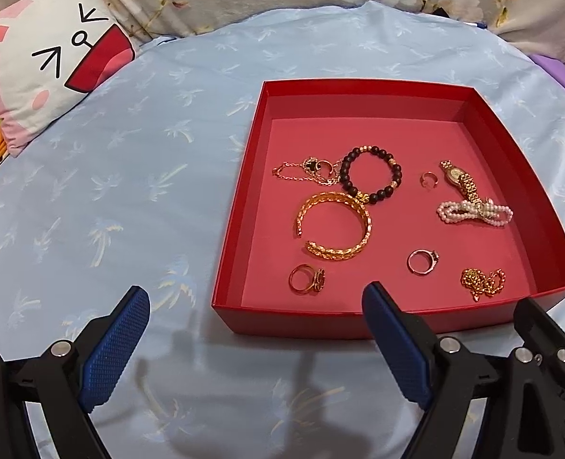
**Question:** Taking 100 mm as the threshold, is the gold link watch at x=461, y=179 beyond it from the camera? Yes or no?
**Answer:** Yes.

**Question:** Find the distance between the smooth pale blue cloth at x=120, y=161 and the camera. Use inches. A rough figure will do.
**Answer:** The z-distance from the camera to the smooth pale blue cloth at x=120, y=161 is 12 in.

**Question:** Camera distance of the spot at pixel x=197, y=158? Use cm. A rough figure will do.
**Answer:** The range from the camera to the spot at pixel x=197, y=158 is 29 cm.

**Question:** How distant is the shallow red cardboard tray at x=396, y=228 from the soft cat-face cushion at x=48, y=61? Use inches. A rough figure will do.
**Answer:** The straight-line distance between the soft cat-face cushion at x=48, y=61 and the shallow red cardboard tray at x=396, y=228 is 24 in.

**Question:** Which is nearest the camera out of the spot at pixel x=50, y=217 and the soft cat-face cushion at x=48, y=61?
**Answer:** Of the spot at pixel x=50, y=217 and the soft cat-face cushion at x=48, y=61, the camera is closer to the spot at pixel x=50, y=217.

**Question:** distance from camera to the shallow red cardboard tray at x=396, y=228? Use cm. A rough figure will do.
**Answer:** Measured from the camera, the shallow red cardboard tray at x=396, y=228 is 22 cm away.

